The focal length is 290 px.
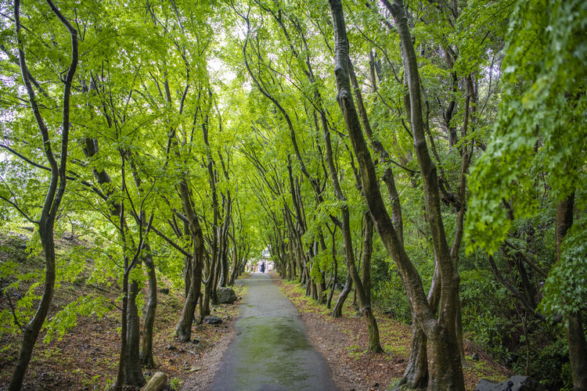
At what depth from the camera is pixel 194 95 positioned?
849cm

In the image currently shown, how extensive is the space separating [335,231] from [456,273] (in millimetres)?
9929

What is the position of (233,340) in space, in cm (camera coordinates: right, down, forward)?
(-187, 453, 915)

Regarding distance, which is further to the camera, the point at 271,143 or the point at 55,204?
the point at 271,143

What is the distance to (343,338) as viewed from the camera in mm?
8719

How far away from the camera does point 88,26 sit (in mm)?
4926

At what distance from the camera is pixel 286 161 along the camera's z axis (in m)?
12.9

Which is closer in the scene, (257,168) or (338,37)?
(338,37)

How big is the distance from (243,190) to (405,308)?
1215 centimetres

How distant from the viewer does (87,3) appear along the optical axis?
4504 millimetres

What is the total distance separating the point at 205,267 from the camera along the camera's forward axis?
1480cm

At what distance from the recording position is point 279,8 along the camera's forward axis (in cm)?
821

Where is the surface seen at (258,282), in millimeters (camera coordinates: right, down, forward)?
(-3457, 8663, 29094)

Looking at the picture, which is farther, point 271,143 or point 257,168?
point 257,168

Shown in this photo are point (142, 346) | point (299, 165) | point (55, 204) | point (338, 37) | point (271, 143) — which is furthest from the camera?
point (271, 143)

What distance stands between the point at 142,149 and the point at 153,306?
4.18m

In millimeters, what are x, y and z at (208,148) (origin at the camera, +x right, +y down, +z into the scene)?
(-2624, -1463, 9055)

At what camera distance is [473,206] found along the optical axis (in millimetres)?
1796

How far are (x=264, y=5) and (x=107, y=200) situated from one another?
689cm

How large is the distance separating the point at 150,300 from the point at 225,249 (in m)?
9.54

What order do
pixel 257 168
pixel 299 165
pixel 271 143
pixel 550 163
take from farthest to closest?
pixel 257 168, pixel 271 143, pixel 299 165, pixel 550 163

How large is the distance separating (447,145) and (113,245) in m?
12.1

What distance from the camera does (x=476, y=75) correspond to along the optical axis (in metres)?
5.30
